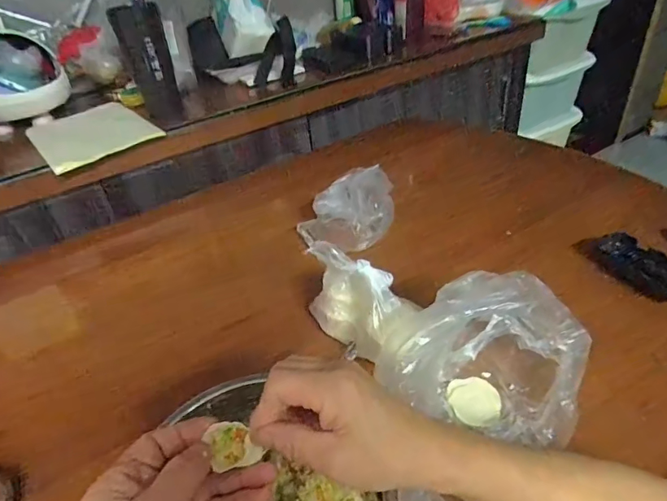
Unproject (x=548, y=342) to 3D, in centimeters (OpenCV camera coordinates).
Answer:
(20.3, 8.7, 42.9)

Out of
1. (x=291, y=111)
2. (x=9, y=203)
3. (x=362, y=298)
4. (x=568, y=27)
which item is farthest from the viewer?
(x=568, y=27)

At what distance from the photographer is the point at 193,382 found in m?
1.00

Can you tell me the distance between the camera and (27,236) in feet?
2.75

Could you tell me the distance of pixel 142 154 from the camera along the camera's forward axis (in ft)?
2.91

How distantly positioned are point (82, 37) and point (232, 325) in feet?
2.19

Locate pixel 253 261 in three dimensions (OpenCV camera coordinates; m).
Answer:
(-0.188, 0.026, 1.066)

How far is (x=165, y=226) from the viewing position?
0.97 metres

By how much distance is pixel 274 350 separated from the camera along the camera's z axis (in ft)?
3.50

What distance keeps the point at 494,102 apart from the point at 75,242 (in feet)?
3.84

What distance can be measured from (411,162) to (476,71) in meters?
0.41

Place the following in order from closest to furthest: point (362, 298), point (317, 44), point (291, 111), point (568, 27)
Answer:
point (362, 298) → point (291, 111) → point (317, 44) → point (568, 27)

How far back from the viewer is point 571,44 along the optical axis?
144.9cm

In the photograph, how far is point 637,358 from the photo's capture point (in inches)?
24.35

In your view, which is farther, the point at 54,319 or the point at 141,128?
the point at 141,128

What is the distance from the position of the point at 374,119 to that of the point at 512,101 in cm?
55.4

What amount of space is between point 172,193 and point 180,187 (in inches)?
0.90

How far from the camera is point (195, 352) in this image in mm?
1019

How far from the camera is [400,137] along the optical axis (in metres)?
1.09

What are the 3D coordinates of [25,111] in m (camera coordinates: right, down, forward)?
(-0.595, -0.270, 0.880)

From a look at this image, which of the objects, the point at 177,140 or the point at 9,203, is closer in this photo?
the point at 9,203

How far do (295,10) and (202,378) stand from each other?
105.2 centimetres

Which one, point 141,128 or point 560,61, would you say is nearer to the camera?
point 141,128
